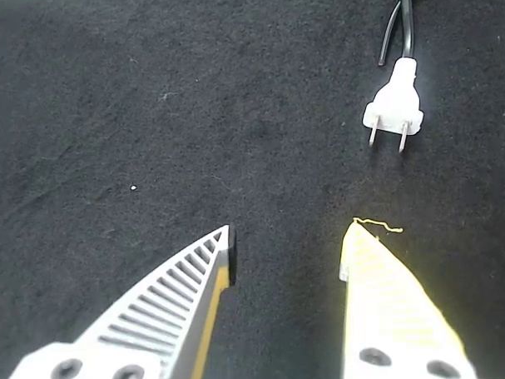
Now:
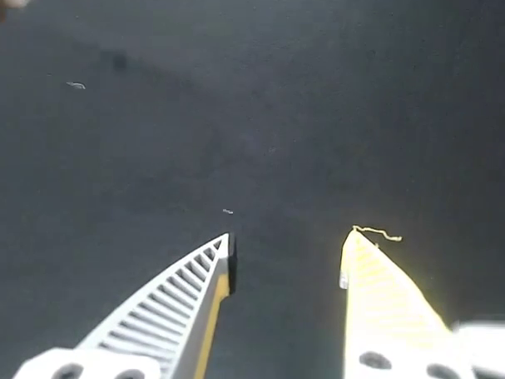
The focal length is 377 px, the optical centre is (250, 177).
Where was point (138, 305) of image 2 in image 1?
on the gripper
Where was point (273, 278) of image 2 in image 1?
hidden
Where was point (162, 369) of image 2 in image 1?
on the gripper
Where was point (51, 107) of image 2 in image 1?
out of view
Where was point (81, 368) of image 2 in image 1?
on the gripper
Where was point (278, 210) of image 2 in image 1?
[203, 192]
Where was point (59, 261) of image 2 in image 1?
out of view
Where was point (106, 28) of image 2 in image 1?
out of view
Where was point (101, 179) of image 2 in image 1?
out of view
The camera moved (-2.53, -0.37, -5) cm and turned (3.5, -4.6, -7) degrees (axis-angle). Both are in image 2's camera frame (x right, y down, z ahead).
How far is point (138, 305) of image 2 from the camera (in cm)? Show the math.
Same point in image 1: it moves with the camera, so can't triangulate
Depth ≈ 9.4 cm
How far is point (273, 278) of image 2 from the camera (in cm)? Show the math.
Same point in image 1: hidden, so can't triangulate
Depth ≈ 20.6 cm
